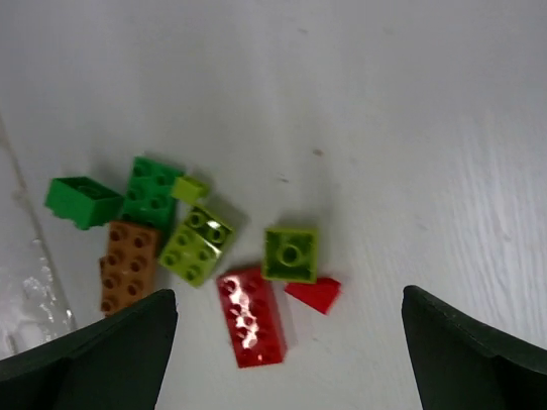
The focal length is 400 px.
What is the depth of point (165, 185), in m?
0.254
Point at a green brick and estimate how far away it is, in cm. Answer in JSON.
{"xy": [80, 199], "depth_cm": 24.2}
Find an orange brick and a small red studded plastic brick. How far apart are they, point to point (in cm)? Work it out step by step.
Orange brick: pixel (129, 267), depth ≈ 25.1 cm
Small red studded plastic brick: pixel (250, 308), depth ≈ 25.4 cm
Offset across the image ≈ 8.1 cm
Depth offset = 25.4 - 25.1 = 0.3 cm
Straight-line distance = √(offset across the image² + depth offset²) = √(8.1² + 0.3²) = 8.1 cm
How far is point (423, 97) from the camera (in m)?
0.231
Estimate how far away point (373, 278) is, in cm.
25.7
